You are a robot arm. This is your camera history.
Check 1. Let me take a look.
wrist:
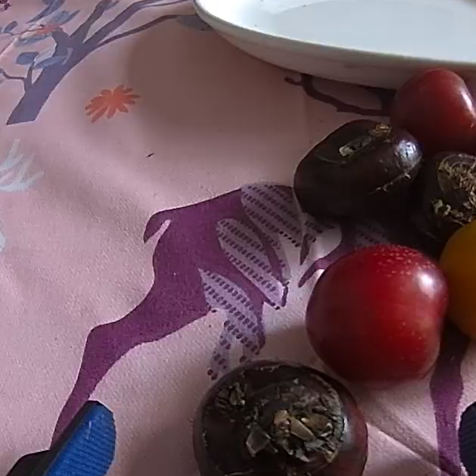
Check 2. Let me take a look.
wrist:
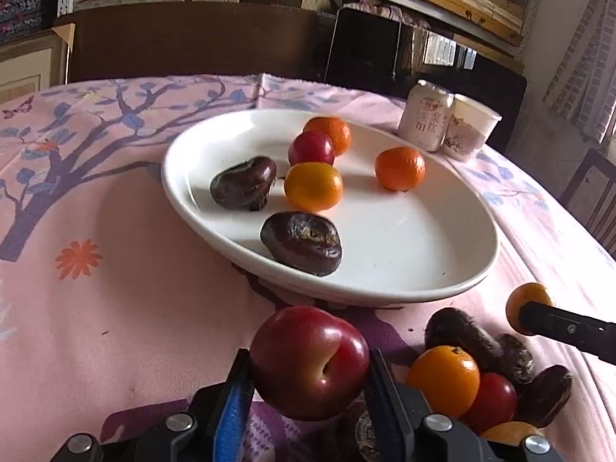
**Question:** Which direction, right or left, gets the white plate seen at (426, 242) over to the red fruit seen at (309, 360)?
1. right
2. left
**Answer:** 2.

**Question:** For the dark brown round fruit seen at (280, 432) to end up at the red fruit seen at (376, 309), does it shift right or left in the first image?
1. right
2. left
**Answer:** 1.

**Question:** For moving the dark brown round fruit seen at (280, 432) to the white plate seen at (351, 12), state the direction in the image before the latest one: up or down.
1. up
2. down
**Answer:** 1.

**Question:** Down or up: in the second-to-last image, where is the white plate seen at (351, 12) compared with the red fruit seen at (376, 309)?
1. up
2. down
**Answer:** 1.

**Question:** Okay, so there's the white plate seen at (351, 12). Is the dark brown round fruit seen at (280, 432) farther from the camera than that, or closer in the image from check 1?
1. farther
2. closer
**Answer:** 2.

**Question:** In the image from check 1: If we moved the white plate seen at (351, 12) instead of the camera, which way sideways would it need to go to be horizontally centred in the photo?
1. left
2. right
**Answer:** 1.

